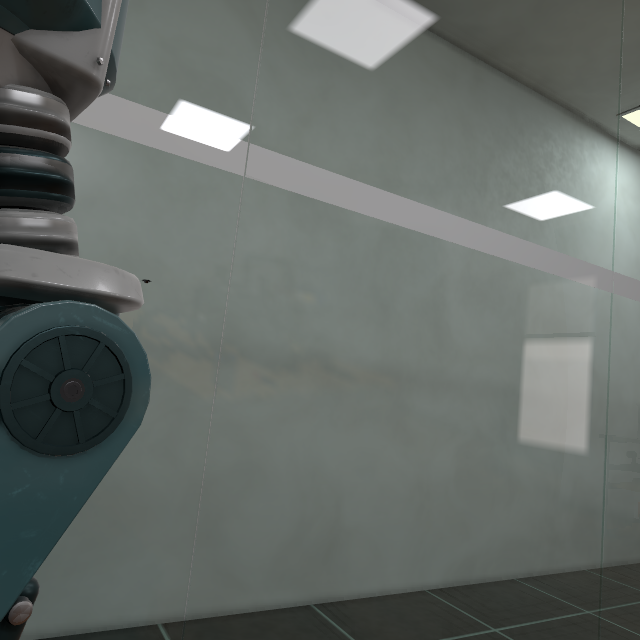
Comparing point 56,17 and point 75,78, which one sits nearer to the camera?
point 56,17

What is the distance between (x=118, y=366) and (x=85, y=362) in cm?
2.4

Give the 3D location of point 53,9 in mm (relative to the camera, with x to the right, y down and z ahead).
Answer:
(-207, -241, 407)

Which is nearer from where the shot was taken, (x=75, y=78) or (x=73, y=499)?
(x=73, y=499)

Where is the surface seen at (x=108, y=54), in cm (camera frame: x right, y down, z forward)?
(-18.7, -23.4, 46.2)

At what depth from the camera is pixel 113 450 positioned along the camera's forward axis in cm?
37.1

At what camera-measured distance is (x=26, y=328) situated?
33.0 cm

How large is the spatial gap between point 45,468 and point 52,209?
0.811 feet

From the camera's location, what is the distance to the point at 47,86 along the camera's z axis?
464mm

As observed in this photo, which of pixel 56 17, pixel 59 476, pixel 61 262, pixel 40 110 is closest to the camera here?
pixel 59 476

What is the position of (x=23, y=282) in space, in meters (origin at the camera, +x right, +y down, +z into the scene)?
(-0.200, -0.025, 0.353)

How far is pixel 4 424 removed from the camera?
1.050ft

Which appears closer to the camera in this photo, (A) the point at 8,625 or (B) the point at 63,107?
(A) the point at 8,625

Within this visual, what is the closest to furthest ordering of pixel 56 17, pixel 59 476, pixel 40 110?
pixel 59 476
pixel 56 17
pixel 40 110

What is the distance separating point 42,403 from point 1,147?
228 millimetres

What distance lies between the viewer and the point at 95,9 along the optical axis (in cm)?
43.4

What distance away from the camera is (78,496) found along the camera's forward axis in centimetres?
35.3

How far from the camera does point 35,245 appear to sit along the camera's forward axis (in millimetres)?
438

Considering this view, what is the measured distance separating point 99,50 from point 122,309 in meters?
0.223

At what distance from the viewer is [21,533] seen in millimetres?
327

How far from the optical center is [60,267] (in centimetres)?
37.6

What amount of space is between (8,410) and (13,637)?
0.166m
